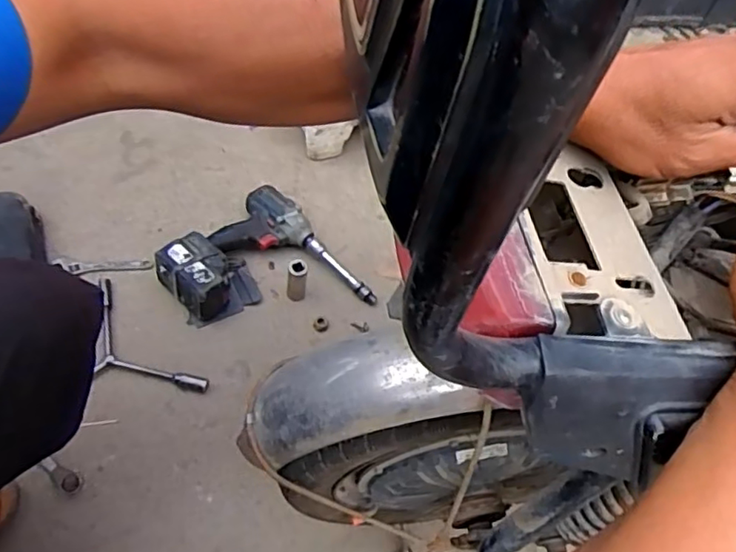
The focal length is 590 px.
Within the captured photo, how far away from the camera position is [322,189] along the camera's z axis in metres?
1.032

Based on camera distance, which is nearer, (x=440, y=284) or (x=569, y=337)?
(x=440, y=284)

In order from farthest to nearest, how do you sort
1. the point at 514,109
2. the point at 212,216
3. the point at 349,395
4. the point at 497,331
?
1. the point at 212,216
2. the point at 349,395
3. the point at 497,331
4. the point at 514,109

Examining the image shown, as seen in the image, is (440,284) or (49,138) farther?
(49,138)

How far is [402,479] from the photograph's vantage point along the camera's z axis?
1.742 feet

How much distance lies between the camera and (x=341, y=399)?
43.1cm

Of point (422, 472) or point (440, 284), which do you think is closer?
point (440, 284)

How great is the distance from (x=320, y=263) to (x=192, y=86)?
0.643 metres

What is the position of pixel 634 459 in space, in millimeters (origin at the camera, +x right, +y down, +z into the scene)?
(127, 87, 282)

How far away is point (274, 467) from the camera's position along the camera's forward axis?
0.490 metres

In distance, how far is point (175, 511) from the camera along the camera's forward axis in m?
0.722

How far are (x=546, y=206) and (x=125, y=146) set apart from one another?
2.846 feet

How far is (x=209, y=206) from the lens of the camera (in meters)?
0.966

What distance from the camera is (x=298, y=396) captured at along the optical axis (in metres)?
0.452

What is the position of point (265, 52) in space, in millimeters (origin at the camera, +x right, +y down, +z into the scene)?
(-50, -109, 286)

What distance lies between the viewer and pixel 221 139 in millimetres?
1036

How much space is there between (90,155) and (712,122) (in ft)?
3.137

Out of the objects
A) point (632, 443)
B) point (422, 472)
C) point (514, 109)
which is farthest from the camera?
point (422, 472)

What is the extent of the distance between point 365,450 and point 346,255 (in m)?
0.539

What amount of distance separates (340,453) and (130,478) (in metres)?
0.394

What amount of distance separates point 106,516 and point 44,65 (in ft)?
1.994

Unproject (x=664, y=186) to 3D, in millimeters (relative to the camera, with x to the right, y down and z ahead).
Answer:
(163, -49, 325)

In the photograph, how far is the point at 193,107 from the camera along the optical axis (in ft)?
1.062
